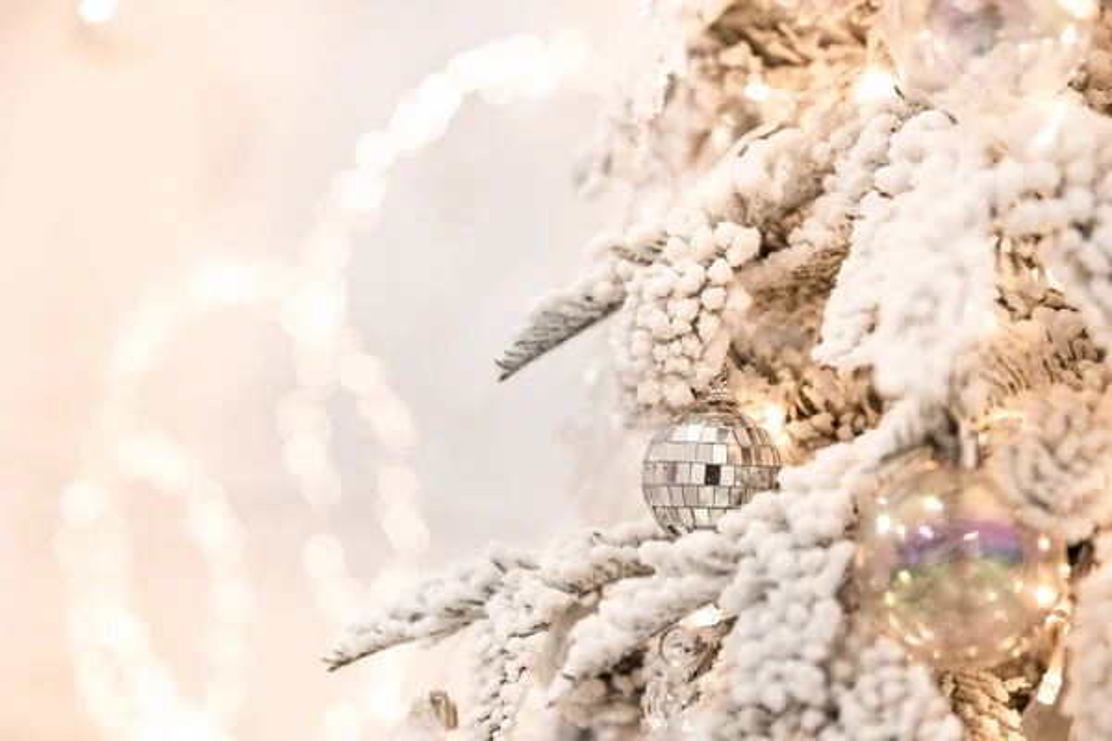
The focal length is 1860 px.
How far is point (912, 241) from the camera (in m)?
0.603
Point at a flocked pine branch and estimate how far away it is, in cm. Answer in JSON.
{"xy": [484, 582], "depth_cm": 76.9}
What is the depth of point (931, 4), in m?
0.632
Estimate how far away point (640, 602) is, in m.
0.657
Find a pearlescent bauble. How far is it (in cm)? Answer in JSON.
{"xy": [955, 567], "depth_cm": 61.1}
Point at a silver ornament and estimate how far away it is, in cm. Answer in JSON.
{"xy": [707, 465], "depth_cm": 73.4}
